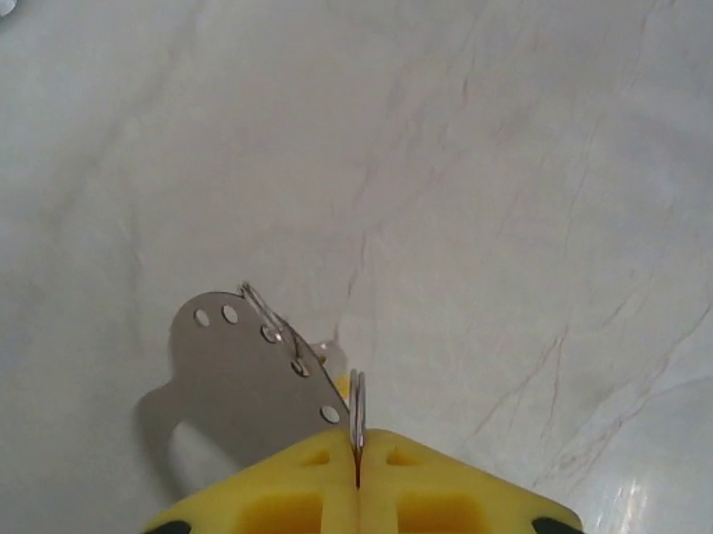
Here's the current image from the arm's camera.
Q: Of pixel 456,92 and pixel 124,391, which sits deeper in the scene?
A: pixel 456,92
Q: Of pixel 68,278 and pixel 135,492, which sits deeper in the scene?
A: pixel 68,278
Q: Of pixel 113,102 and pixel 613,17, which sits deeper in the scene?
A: pixel 613,17
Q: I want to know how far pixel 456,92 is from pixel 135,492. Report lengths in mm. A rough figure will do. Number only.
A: 214
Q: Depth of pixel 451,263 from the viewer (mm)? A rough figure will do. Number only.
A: 221
